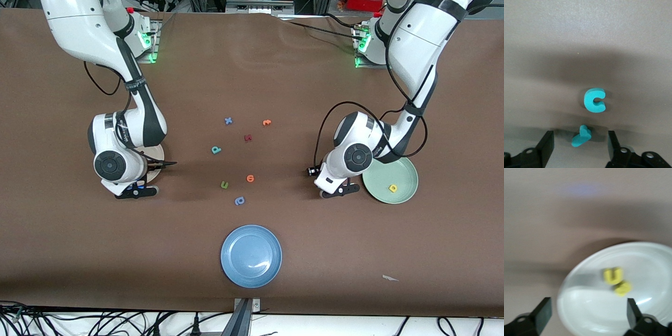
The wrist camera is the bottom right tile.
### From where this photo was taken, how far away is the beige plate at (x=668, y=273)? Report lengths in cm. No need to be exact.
19cm.

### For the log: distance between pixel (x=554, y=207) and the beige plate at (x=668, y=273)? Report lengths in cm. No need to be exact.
18cm.

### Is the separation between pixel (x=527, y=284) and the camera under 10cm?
Nope.

